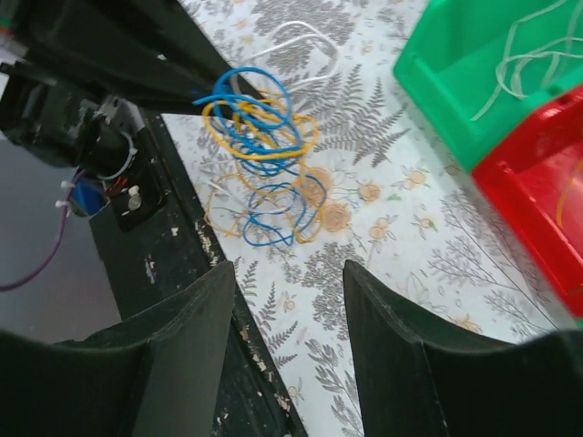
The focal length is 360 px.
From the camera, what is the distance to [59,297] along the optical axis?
0.446 meters

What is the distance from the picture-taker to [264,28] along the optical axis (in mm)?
439

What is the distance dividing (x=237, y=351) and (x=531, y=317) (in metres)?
0.247

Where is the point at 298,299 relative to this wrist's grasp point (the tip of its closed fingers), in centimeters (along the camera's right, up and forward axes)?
(0.7, -5.1, 17.8)

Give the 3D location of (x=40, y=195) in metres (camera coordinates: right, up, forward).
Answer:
(-0.368, 0.040, 0.518)

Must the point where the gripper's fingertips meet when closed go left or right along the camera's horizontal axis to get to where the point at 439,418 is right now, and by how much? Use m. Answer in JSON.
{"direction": "right", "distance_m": 0.026}

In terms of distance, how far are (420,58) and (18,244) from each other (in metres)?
0.566

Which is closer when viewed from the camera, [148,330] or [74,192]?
[148,330]

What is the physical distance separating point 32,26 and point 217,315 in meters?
0.127

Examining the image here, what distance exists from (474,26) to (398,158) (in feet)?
0.409

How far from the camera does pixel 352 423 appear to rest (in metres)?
0.282

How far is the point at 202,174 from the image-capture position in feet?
1.347

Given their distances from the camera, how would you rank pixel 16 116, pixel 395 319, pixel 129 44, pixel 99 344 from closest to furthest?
pixel 99 344 → pixel 395 319 → pixel 129 44 → pixel 16 116

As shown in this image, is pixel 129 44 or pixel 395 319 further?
pixel 129 44

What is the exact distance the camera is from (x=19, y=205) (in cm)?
53.1

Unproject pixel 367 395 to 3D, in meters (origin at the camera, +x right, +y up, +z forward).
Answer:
(0.022, -0.050, 0.104)

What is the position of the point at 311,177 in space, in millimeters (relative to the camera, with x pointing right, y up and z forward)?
(20, 44, 357)

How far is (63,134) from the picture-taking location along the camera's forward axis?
1.153 feet

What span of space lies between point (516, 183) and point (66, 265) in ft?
1.644

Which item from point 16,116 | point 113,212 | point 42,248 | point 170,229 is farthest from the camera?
point 42,248

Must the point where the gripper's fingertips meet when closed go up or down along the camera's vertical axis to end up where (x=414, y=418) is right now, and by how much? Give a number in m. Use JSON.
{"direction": "down", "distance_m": 0.018}

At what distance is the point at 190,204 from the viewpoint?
0.415 m

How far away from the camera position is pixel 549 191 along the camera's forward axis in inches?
10.73

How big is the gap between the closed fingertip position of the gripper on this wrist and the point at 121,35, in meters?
0.124

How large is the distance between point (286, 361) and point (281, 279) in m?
0.074

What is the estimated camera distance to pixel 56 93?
345 millimetres

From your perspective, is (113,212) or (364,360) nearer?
(364,360)
